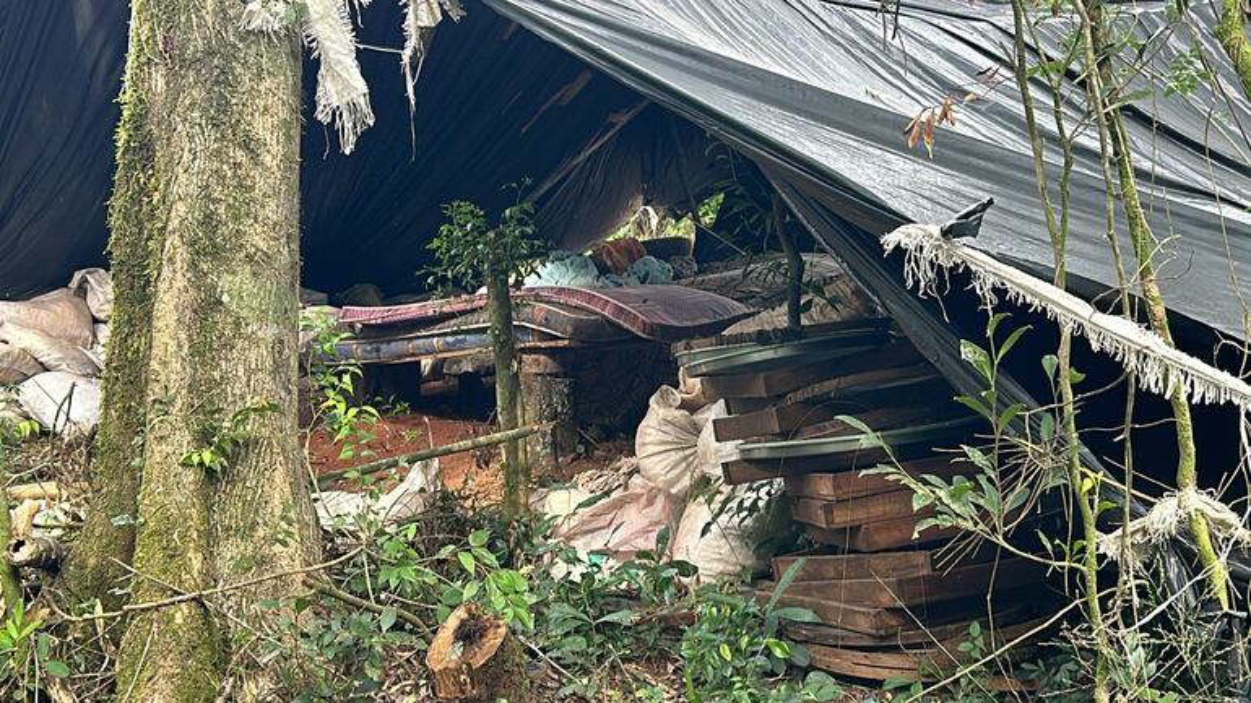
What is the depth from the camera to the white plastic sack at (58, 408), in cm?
472.3
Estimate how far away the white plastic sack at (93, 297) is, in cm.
612.9
